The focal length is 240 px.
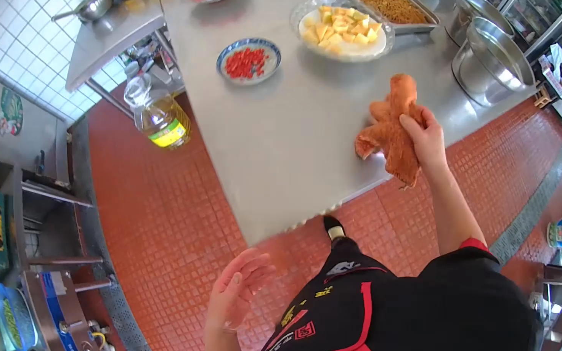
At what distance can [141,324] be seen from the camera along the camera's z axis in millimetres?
1175

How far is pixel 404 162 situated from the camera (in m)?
0.369

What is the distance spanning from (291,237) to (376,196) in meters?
0.553

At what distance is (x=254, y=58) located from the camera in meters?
0.608

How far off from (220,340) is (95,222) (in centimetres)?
171.3

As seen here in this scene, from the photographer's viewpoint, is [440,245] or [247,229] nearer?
[440,245]

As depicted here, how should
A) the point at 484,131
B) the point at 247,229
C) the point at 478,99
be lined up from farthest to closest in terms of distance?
the point at 484,131
the point at 478,99
the point at 247,229

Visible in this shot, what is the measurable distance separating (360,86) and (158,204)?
1.324m

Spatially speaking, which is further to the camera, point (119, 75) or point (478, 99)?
point (119, 75)

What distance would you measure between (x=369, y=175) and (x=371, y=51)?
0.343 meters

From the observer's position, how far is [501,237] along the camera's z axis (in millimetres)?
1151

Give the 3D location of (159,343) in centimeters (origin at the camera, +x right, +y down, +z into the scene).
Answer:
(-83.9, 110.9, 113.3)

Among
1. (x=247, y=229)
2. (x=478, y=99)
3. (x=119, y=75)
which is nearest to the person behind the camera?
(x=247, y=229)

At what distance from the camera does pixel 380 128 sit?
1.342ft

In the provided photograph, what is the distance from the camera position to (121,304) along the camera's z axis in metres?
1.204

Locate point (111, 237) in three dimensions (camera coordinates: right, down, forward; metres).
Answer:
(-1.236, 0.410, 1.341)

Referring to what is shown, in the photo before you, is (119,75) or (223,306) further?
(119,75)

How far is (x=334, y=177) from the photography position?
1.856 ft

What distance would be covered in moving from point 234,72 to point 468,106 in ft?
2.510

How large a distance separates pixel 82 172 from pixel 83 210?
0.366 meters

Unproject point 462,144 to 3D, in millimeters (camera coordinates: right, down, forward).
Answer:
(1318, -272, 1342)

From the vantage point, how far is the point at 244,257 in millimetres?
359

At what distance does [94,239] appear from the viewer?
1318mm
